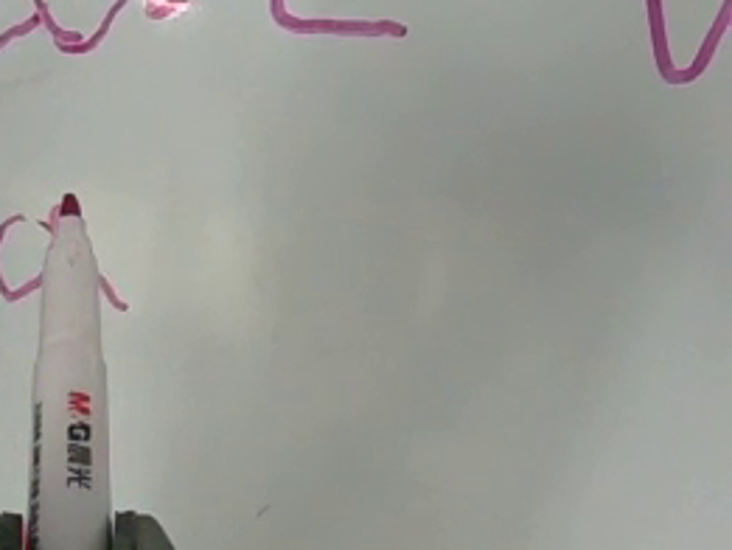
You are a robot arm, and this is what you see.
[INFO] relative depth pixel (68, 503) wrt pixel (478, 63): -11.1 centimeters
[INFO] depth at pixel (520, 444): 27.2 centimeters
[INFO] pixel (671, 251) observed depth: 25.1 centimeters
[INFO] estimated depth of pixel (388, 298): 26.2 centimeters
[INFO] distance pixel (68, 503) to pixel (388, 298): 13.8 centimeters
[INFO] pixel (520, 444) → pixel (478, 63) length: 8.2 centimeters
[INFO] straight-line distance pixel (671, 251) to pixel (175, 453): 11.6 centimeters
